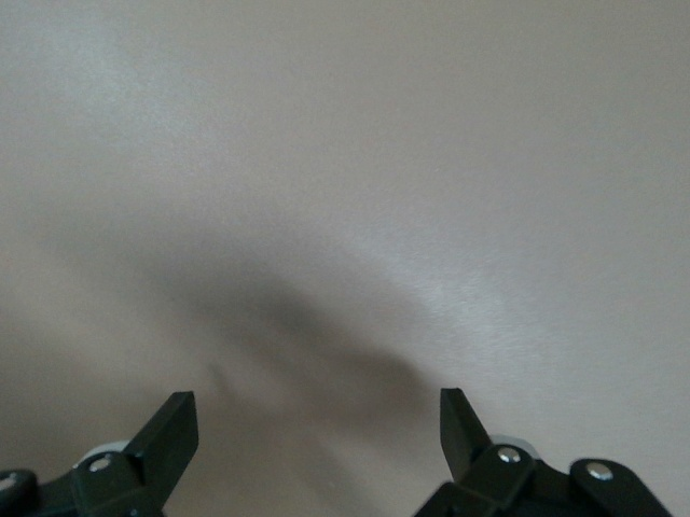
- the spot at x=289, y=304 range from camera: 7.9 in.
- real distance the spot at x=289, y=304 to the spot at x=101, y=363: 3.8 in.
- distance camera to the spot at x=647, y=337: 7.3 in.
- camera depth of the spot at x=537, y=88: 8.1 in.
